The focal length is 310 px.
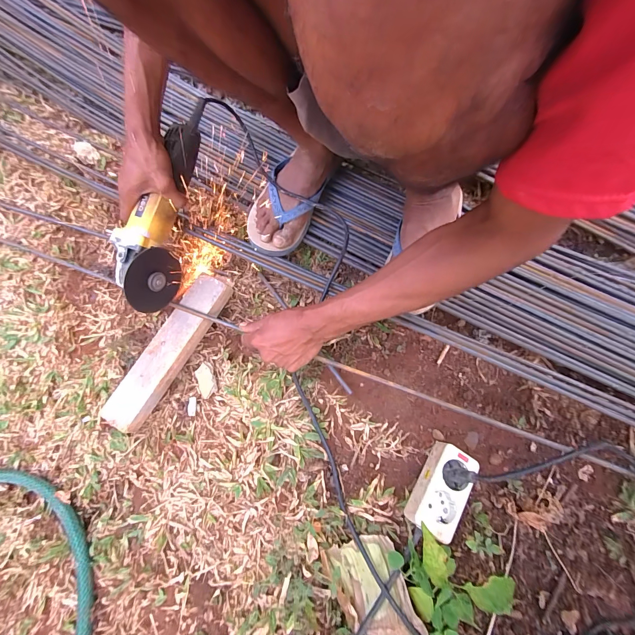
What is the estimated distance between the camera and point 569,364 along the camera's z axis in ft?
1.53

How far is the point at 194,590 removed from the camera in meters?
0.47

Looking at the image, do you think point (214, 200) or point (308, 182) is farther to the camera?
point (214, 200)

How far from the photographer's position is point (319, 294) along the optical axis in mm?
535

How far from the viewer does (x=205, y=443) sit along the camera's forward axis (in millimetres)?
501

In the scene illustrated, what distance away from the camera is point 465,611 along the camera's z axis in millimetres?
357

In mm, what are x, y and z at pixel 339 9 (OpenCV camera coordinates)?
(7, -104, 103)

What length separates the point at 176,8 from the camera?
212mm

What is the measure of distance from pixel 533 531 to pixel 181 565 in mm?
514

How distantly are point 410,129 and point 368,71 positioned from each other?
0.089ft

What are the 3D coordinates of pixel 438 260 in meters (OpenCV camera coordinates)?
(0.126, -0.060, 0.321)

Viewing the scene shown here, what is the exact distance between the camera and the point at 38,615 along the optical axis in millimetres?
463

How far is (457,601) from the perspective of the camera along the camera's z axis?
0.36m

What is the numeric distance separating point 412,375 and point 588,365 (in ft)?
0.82

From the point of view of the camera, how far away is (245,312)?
1.790 feet

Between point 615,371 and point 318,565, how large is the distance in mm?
505

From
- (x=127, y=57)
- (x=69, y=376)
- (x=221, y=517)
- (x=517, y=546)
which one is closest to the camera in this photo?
(x=127, y=57)

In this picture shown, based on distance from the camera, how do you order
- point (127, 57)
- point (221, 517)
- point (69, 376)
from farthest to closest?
point (69, 376) > point (221, 517) > point (127, 57)

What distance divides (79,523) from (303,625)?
15.09 inches

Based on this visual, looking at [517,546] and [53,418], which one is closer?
[517,546]

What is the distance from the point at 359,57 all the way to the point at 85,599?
71.9 centimetres

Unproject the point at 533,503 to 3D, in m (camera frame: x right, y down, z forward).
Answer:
(0.300, 0.260, 0.428)
